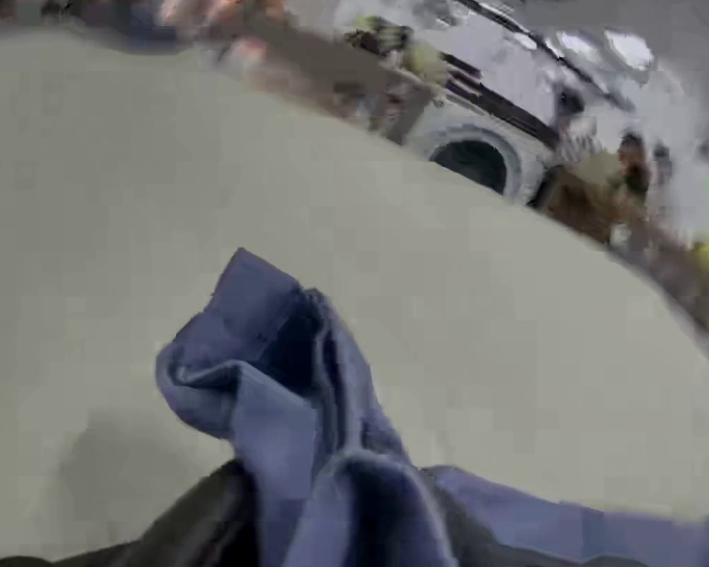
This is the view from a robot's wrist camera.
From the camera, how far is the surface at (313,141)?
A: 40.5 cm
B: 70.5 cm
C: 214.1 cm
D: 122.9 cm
B
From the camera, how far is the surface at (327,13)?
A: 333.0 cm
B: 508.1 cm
B
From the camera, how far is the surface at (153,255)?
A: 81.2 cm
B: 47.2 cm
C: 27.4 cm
C
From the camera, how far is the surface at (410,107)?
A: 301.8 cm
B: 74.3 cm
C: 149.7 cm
C
